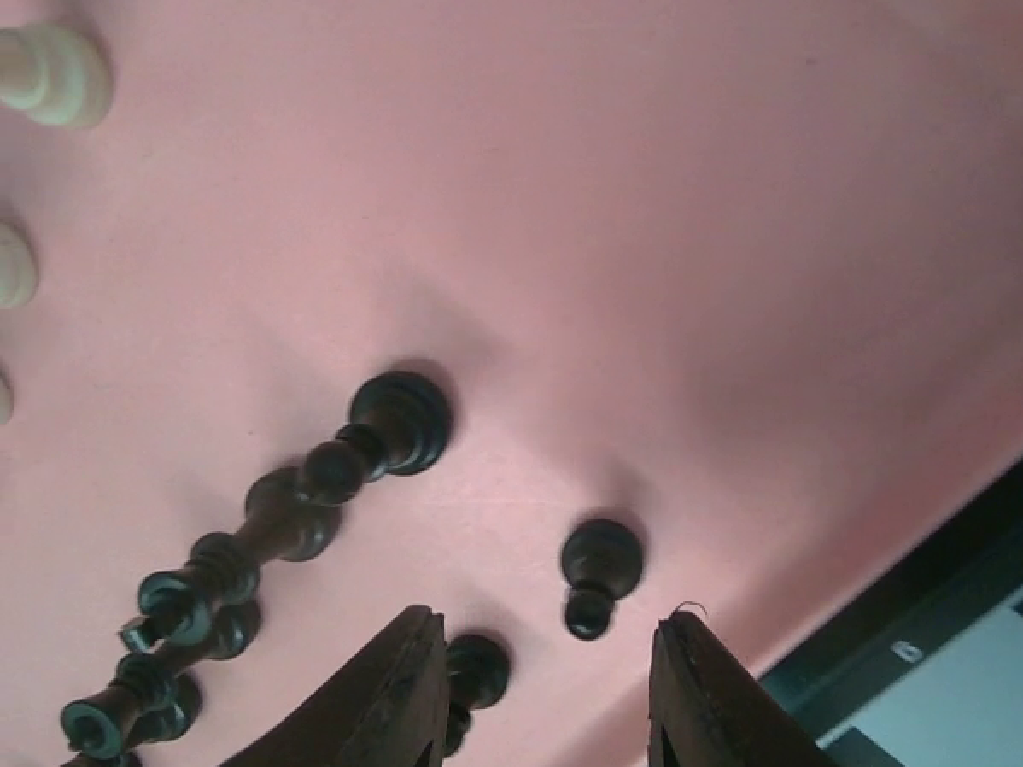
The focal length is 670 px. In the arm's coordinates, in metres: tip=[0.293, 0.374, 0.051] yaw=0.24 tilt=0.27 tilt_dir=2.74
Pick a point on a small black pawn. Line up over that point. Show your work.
Small black pawn: pixel (602, 554)
Spot straight below the gripper: (575, 589)
Gap right in the image ≈ 0.002 m
Gap up in the image ≈ 0.000 m
Image right, in the arm's axes = (cos(yaw), sin(yaw)) = (cos(0.24), sin(0.24)) = (0.971, 0.238)
Image up, in the arm's axes = (-sin(yaw), cos(yaw)) = (-0.238, 0.971)
Move = gap right · image right + gap up · image up = 0.002 · (0.971, 0.238) + 0.000 · (-0.238, 0.971) = (0.002, 0.000) m
Goal = tip + move = (0.293, 0.374) + (0.002, 0.000) = (0.295, 0.374) m
Distance to move = √(0.002² + 0.000²) = 0.002 m
Lined up before moving (within 0.02 m)? 0.002 < 0.02, so yes
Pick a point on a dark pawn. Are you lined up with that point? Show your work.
Dark pawn: pixel (397, 434)
Spot straight below the gripper: (575, 589)
Gap right in the image ≈ -0.033 m
Gap up in the image ≈ 0.022 m
Image right, in the arm's axes = (cos(yaw), sin(yaw)) = (cos(0.24), sin(0.24)) = (0.971, 0.238)
Image up, in the arm's axes = (-sin(yaw), cos(yaw)) = (-0.238, 0.971)
Move = gap right · image right + gap up · image up = -0.033 · (0.971, 0.238) + 0.022 · (-0.238, 0.971) = (-0.037, 0.014) m
Goal = tip + move = (0.293, 0.374) + (-0.037, 0.014) = (0.256, 0.388) m
Distance to move = √((-0.037)² + 0.014²) = 0.040 m
Lined up (within 0.02 m)? 0.040 ≥ 0.02, so no
